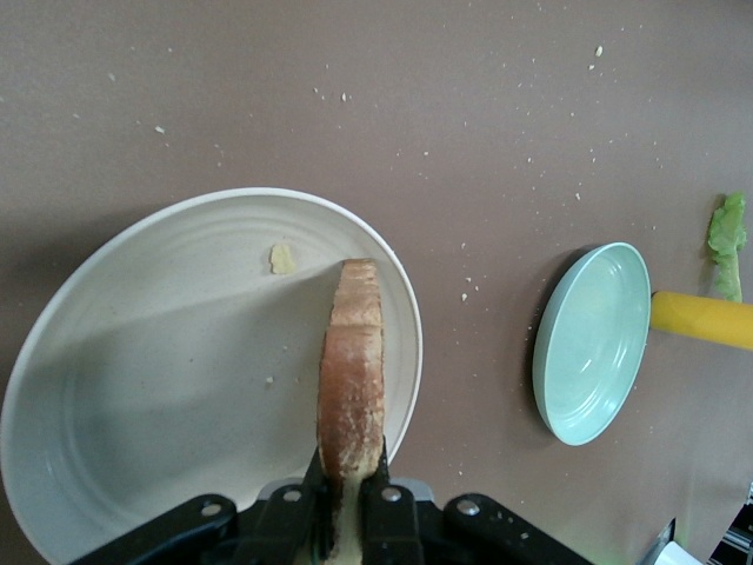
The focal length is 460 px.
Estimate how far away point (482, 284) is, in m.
0.346
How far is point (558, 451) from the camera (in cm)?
47.0
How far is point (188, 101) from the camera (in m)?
0.200
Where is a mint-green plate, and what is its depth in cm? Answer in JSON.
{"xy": [590, 343], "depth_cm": 45.4}
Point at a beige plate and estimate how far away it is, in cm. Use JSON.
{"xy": [153, 354], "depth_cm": 19.7}
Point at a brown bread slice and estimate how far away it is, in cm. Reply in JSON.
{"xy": [350, 376], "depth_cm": 12.3}
